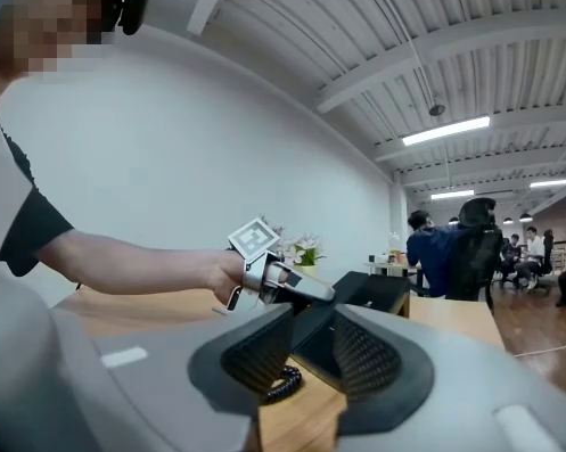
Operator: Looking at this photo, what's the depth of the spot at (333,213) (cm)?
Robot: Approx. 224.1 centimetres
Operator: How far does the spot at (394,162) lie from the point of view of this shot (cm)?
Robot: Approx. 338.9 centimetres
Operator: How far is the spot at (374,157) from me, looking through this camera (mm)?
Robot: Approx. 2939 millimetres
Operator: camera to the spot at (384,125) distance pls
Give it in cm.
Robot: Approx. 234.2 centimetres
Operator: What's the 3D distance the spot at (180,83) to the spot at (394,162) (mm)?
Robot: Approx. 4203 millimetres
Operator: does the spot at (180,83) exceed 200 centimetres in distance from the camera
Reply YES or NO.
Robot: NO
